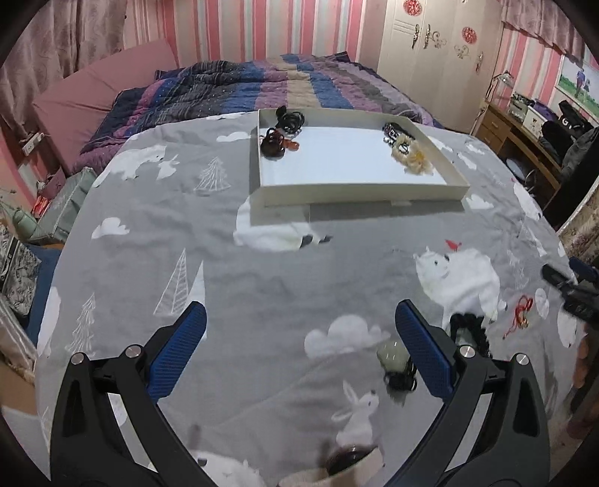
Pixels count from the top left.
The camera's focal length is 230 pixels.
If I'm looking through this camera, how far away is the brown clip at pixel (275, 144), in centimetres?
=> approximately 34.3 centimetres
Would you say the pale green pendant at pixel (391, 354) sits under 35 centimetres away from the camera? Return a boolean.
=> true
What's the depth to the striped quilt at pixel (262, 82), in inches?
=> approximately 50.3 inches
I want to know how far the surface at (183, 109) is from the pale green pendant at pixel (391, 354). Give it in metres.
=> approximately 1.315 metres
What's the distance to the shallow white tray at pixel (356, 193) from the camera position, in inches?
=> approximately 11.1 inches
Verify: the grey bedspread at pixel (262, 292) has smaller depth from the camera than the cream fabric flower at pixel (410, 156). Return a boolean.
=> true
